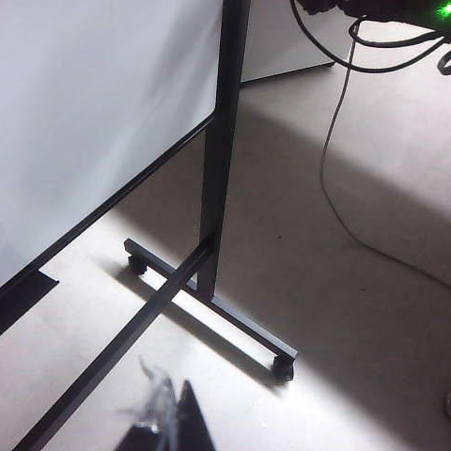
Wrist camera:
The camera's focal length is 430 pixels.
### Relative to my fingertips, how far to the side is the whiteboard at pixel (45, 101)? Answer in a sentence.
I'd say 126 mm to the left.

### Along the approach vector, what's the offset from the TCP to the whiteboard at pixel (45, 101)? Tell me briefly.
Something like 273 mm.

